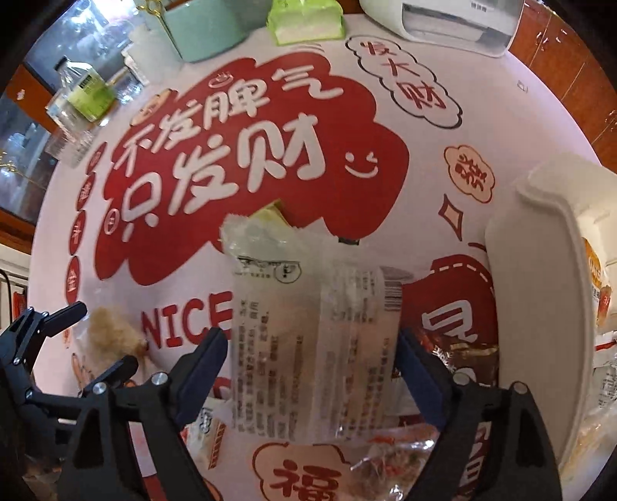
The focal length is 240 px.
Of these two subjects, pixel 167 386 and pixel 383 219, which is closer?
pixel 167 386

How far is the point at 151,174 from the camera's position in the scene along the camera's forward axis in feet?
0.62

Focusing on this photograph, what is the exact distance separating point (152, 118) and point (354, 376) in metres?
0.36

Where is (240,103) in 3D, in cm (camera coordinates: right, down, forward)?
(-7.1, -16.7, 19.4)

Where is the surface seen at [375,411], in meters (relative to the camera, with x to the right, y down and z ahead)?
(0.029, 0.063, 0.085)

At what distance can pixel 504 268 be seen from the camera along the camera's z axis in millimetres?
109

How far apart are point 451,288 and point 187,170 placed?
0.23m

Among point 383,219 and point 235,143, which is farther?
point 235,143

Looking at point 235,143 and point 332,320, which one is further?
point 235,143

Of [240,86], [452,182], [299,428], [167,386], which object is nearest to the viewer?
[167,386]

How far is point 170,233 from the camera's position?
0.17 m

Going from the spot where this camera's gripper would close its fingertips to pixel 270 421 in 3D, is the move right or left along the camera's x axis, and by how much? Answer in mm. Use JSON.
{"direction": "left", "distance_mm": 19}

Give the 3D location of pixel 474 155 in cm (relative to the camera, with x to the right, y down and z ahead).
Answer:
(14.3, -9.5, 15.0)

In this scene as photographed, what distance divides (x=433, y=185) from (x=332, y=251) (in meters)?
0.11

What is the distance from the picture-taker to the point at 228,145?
0.18 meters

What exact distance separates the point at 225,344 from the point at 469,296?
15.1cm

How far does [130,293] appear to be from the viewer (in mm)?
162

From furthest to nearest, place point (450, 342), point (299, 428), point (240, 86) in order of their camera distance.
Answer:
1. point (240, 86)
2. point (450, 342)
3. point (299, 428)

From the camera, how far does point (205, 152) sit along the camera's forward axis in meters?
0.18

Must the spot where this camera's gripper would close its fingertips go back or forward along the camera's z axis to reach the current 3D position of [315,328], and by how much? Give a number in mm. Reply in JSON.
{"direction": "back", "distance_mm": 40}

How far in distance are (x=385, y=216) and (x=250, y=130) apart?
0.459ft

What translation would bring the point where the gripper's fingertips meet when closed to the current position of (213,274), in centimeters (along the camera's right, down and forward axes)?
(-6.8, -3.0, 2.6)

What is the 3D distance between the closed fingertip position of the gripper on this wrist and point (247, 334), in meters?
0.05

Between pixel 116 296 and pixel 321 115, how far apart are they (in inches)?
9.75

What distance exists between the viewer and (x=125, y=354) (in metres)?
0.13

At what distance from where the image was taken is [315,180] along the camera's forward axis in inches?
6.32

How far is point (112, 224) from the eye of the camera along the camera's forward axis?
0.18m
